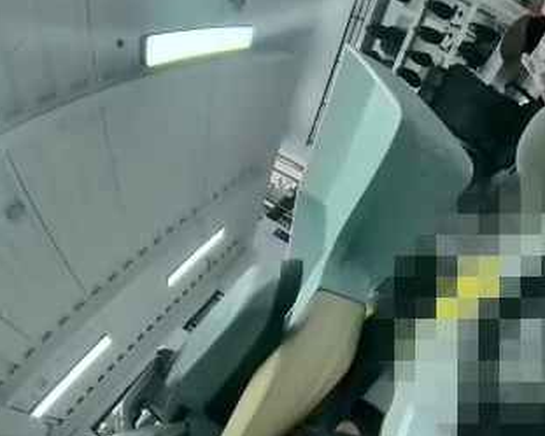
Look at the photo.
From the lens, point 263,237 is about 4972 millimeters away.
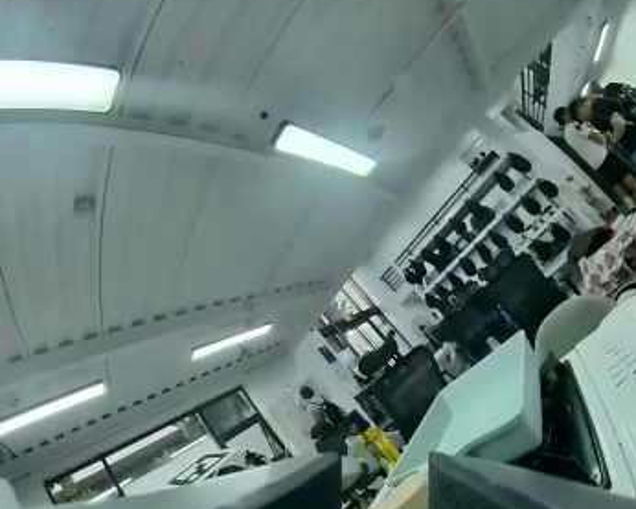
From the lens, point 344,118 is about 2530 millimeters away.
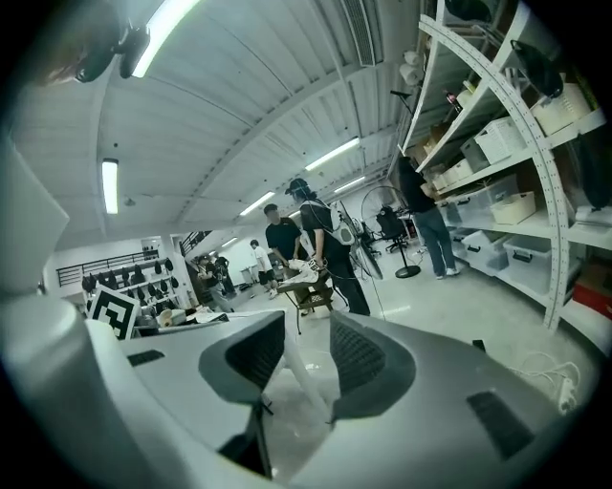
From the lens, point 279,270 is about 5118 millimeters away.
